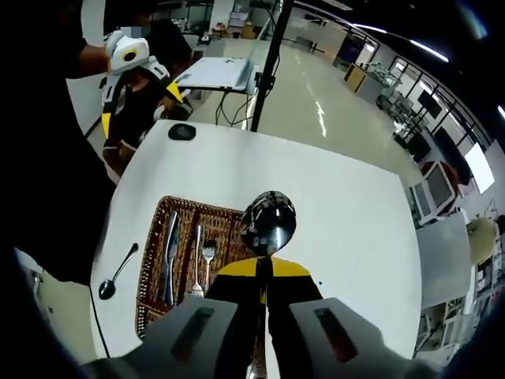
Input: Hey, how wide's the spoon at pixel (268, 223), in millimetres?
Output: Something like 53 millimetres.
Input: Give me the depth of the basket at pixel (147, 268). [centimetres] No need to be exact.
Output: The camera is 26 centimetres from the basket at pixel (147, 268).
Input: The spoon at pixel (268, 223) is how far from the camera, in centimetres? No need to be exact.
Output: About 12 centimetres.
